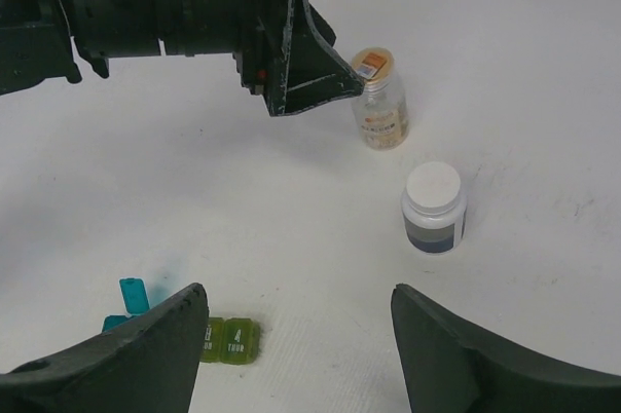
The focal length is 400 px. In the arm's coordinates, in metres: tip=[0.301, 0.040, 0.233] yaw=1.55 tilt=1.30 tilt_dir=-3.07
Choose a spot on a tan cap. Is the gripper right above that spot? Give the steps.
Tan cap: pixel (371, 64)
Where the gripper would land: (380, 360)
Error right in the image: about 0.023 m, after correcting for the viewing angle (in raw pixels, the point is left of the landing spot)
Error up in the image: about 0.233 m
Image right, in the arm's axes = (cos(yaw), sin(yaw)) = (cos(1.55), sin(1.55)) = (0.021, 1.000)
Image up, in the arm's axes = (-sin(yaw), cos(yaw)) = (-1.000, 0.021)
Move = error right * image right + error up * image up = 0.023 * (0.021, 1.000) + 0.233 * (-1.000, 0.021) = (-0.233, 0.028) m
Target = tip + move = (0.301, 0.040) + (-0.233, 0.028) = (0.068, 0.068) m
Length of the move = sqrt((-0.233)^2 + 0.028^2) = 0.235 m
Lined up (within 0.02 m)? 0.235 >= 0.02, so no
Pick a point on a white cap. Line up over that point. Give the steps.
White cap: pixel (433, 182)
Where the gripper would land: (380, 360)
Error right in the image: about 0.059 m
Error up in the image: about 0.115 m
Image right, in the arm's axes = (cos(yaw), sin(yaw)) = (cos(1.55), sin(1.55)) = (0.021, 1.000)
Image up, in the arm's axes = (-sin(yaw), cos(yaw)) = (-1.000, 0.021)
Move = error right * image right + error up * image up = 0.059 * (0.021, 1.000) + 0.115 * (-1.000, 0.021) = (-0.114, 0.061) m
Target = tip + move = (0.301, 0.040) + (-0.114, 0.061) = (0.187, 0.101) m
Length of the move = sqrt((-0.114)^2 + 0.061^2) = 0.129 m
Already lined up (within 0.02 m)? 0.129 >= 0.02, so no
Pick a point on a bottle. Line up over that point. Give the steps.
Bottle: pixel (380, 108)
Where the gripper would land: (380, 360)
Error right in the image: about 0.025 m
Error up in the image: about 0.212 m
Image right, in the arm's axes = (cos(yaw), sin(yaw)) = (cos(1.55), sin(1.55)) = (0.021, 1.000)
Image up, in the arm's axes = (-sin(yaw), cos(yaw)) = (-1.000, 0.021)
Move = error right * image right + error up * image up = 0.025 * (0.021, 1.000) + 0.212 * (-1.000, 0.021) = (-0.211, 0.029) m
Target = tip + move = (0.301, 0.040) + (-0.211, 0.029) = (0.090, 0.069) m
Length of the move = sqrt((-0.211)^2 + 0.029^2) = 0.213 m
Already lined up (within 0.02 m)? 0.213 >= 0.02, so no
